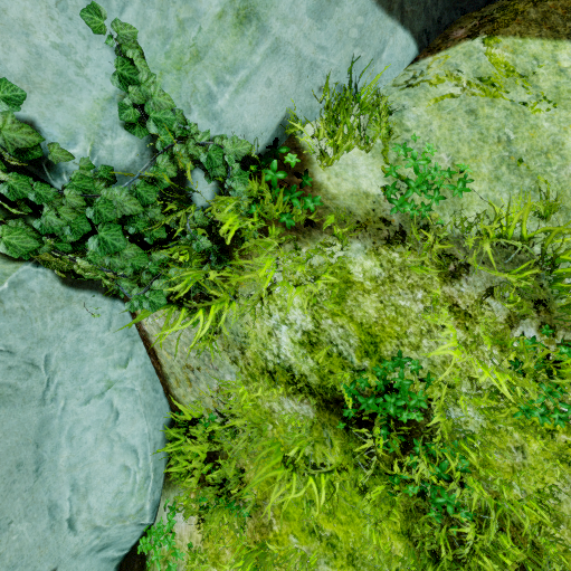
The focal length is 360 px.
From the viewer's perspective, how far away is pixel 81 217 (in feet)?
6.46

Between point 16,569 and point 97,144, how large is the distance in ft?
9.44

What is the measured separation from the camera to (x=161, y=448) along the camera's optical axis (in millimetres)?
3402

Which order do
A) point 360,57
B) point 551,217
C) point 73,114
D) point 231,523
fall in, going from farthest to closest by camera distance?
point 231,523, point 360,57, point 551,217, point 73,114

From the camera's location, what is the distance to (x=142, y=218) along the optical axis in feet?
7.09

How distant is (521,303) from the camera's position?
2.36 meters

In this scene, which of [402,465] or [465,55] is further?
[465,55]

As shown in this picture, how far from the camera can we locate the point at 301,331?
2720 mm

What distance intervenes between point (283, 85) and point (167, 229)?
4.21 feet

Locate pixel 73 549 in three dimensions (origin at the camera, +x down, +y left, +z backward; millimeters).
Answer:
(2071, 1675, -2875)

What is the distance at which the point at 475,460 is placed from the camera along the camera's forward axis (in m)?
2.35

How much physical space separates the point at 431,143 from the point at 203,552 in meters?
3.62

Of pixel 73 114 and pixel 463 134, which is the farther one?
pixel 463 134

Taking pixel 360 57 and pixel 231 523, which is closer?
pixel 360 57

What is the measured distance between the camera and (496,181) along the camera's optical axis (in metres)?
2.53

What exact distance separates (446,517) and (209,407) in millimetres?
1994

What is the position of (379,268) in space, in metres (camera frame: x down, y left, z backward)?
(-0.13, -0.68, -2.62)

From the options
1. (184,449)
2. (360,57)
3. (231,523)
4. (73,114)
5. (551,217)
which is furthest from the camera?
(184,449)

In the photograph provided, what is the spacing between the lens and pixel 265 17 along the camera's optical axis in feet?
7.13

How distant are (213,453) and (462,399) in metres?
2.11

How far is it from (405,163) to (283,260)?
1.15 m

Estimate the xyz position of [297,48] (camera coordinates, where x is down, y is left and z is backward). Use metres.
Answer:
(-1.60, -0.08, -2.34)

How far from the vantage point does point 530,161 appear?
249cm
